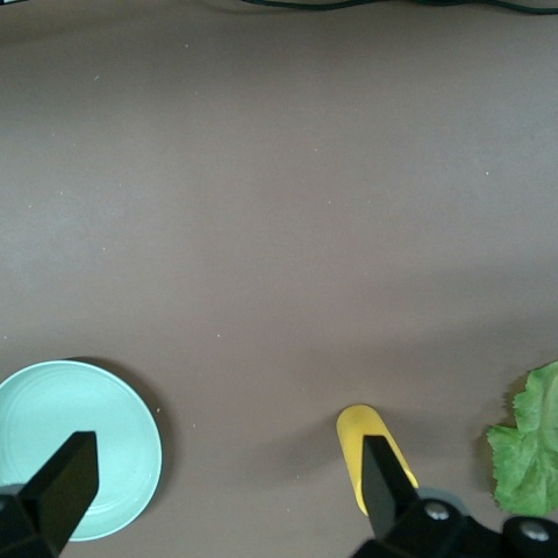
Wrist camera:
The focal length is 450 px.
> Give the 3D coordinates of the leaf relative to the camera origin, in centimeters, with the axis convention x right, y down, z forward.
(29.5, 19.2, 46.5)
